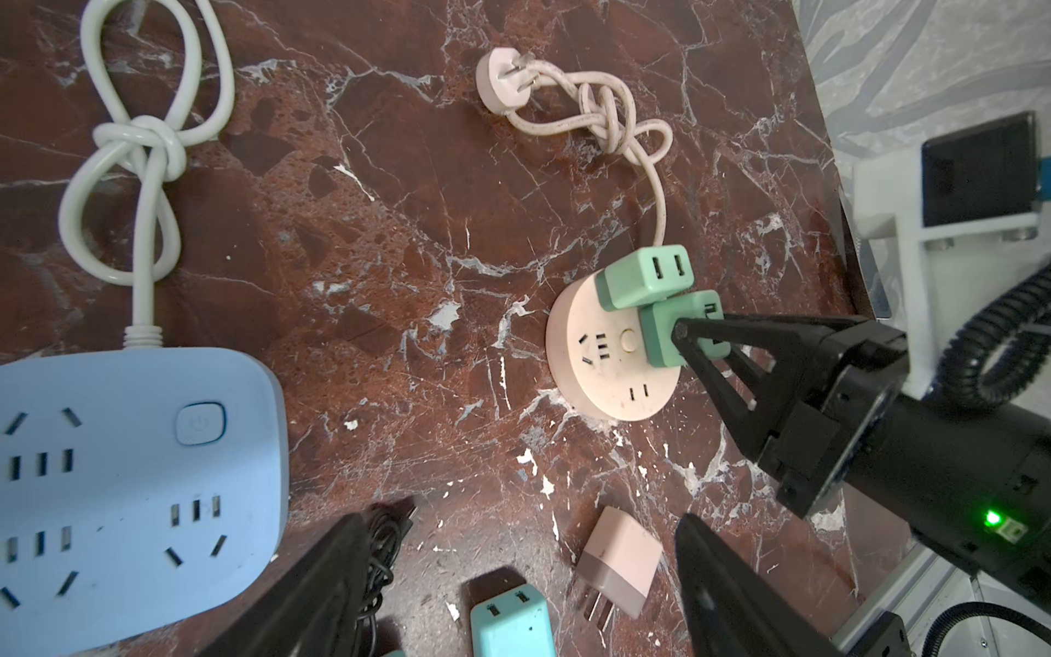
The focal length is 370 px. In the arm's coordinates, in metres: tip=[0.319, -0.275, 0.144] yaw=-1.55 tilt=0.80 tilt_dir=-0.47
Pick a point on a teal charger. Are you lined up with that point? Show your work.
Teal charger: pixel (509, 619)
Spot straight below the gripper: (418, 471)
Offset right in the picture ≈ 0.047 m
Offset up in the picture ≈ -0.070 m
Picture right, in the arm's axes = (cos(yaw), sin(yaw)) = (cos(-1.55), sin(-1.55)) = (0.021, -1.000)
Picture up, in the arm's axes = (-sin(yaw), cos(yaw)) = (1.000, 0.021)
Move = offset right × picture right + offset up × picture up = 0.047 × (0.021, -1.000) + (-0.070) × (1.000, 0.021) = (-0.069, -0.048) m
New position = tip + move = (0.319, -0.275) + (-0.069, -0.048) = (0.250, -0.323) m
Distance to move = √((-0.069)² + (-0.048)²) = 0.084 m
Lined up (within 0.02 m)? 0.084 ≥ 0.02, so no
